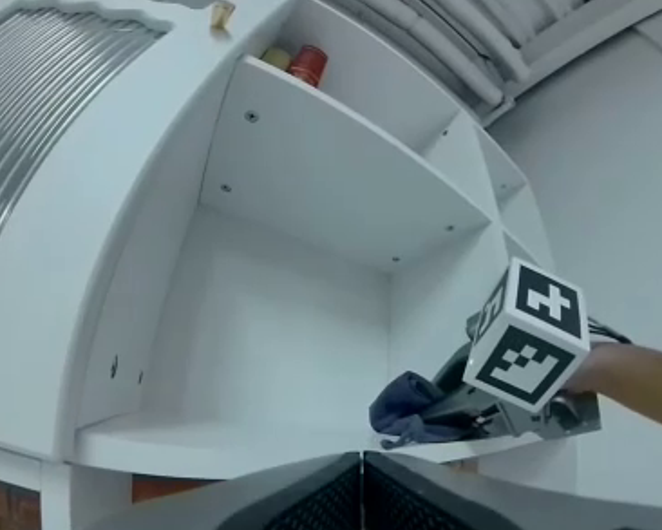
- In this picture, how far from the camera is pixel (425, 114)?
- 56 cm
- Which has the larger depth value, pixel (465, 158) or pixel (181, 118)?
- Pixel (465, 158)
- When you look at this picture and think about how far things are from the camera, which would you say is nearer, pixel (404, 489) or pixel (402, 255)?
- Pixel (404, 489)
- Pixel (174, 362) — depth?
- 32 cm
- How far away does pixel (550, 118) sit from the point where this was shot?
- 97 cm
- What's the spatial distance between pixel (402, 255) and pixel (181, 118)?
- 42 cm
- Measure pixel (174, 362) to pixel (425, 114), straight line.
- 66 cm
